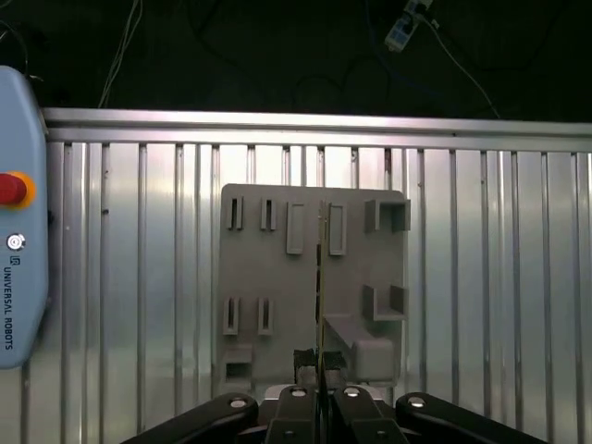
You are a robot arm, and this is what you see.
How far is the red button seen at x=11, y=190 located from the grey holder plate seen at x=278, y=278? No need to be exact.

about 27 cm

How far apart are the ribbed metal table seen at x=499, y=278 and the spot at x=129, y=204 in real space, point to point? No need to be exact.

about 44 cm

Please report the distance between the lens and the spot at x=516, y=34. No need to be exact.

about 135 cm

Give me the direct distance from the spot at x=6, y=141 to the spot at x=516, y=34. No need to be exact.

about 162 cm

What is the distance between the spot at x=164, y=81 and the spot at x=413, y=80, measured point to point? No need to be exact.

about 87 cm

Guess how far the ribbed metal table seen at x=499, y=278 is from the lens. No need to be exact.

about 43 cm

